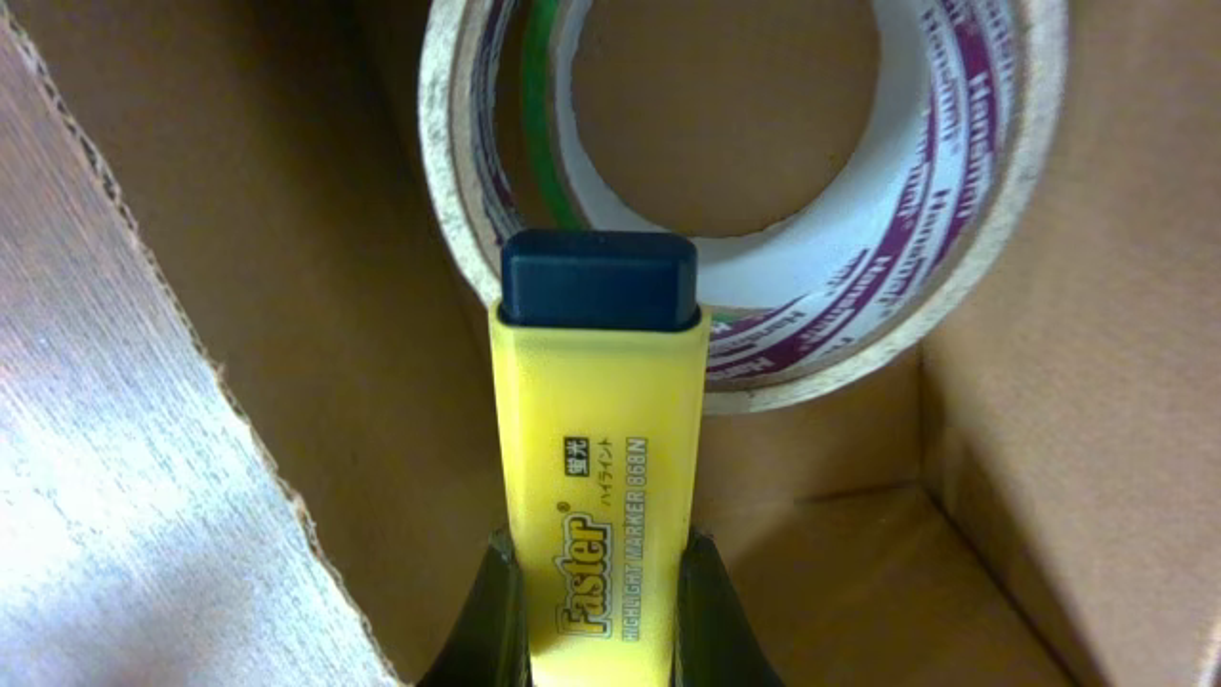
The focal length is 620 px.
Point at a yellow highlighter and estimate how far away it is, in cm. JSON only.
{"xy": [600, 323], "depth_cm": 6.7}
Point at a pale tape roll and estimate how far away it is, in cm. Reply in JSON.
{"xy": [951, 151], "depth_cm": 10.1}
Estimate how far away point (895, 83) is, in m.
0.145
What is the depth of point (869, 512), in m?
0.202
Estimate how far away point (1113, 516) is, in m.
0.118
